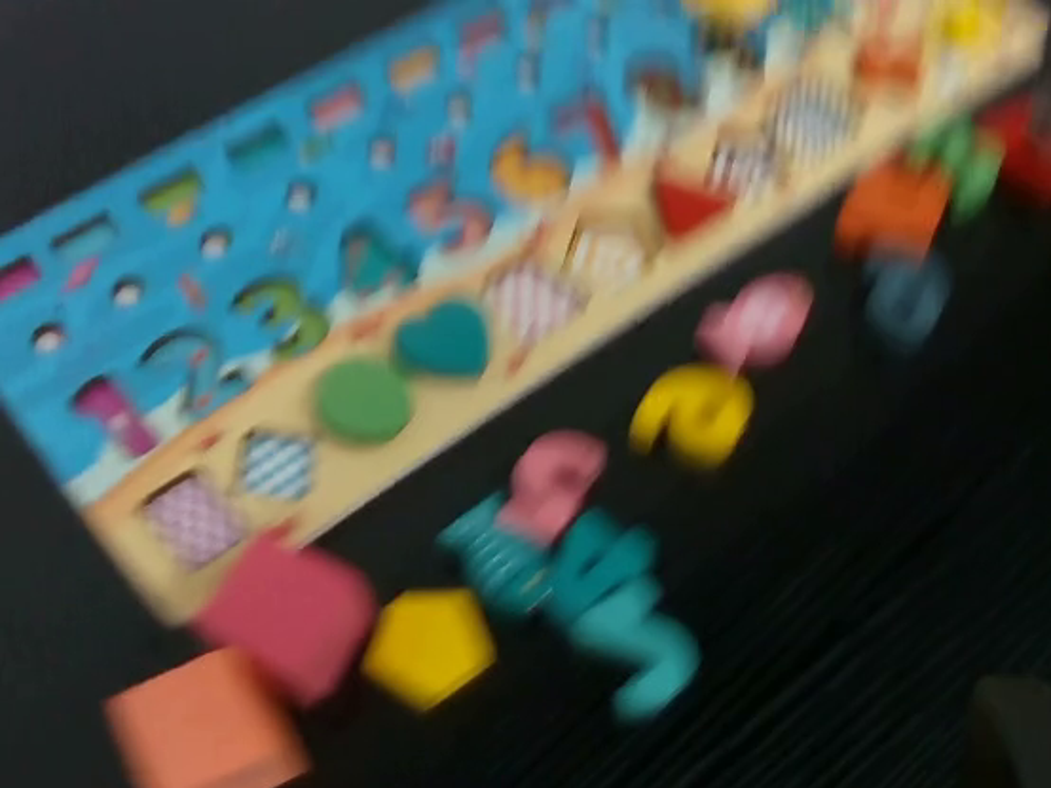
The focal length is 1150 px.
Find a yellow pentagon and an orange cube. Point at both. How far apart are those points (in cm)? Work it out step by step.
Yellow pentagon: at (431, 644), depth ≈ 36.4 cm
Orange cube: at (203, 739), depth ≈ 32.7 cm
Difference in the image plane ≈ 6.1 cm
Depth difference = 36.4 − 32.7 = 3.7 cm
Distance = √(difference in the image plane² + depth difference²) = √(6.1² + 3.7²) = 7.1 cm
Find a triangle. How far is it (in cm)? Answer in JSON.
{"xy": [685, 204], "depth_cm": 45.4}
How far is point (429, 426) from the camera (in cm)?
40.6
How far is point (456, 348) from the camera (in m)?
0.420
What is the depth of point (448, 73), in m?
0.489
